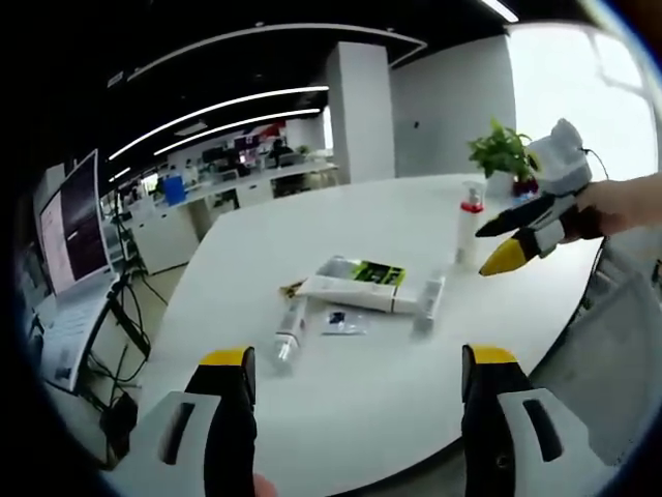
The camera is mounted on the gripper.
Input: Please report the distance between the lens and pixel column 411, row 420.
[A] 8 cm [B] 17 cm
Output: B
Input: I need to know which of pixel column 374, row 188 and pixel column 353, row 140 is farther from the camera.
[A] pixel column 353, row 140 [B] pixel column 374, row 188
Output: A
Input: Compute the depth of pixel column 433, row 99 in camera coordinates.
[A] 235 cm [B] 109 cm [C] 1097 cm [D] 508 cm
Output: A
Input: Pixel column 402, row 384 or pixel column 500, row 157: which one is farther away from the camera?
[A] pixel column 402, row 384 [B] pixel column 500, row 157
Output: B
